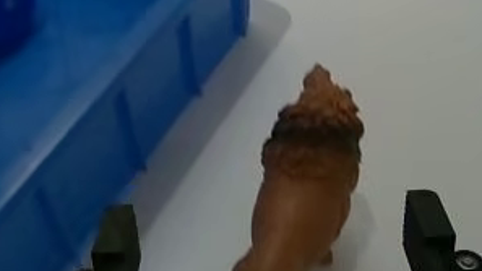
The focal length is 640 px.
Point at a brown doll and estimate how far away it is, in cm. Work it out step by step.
Position in the image: (310, 151)
Edges: (256, 200), (343, 222)
Size in pixels = √((343 − 256)² + (222 − 200)²) = 90 px
Physical size ≈ 3.0 cm
Depth = focal length × physical size ÷ size in pixels = 640 × 3.0 ÷ 90 = 21.3 cm
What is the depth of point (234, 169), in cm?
27.7
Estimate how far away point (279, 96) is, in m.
0.31
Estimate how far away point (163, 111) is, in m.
0.28
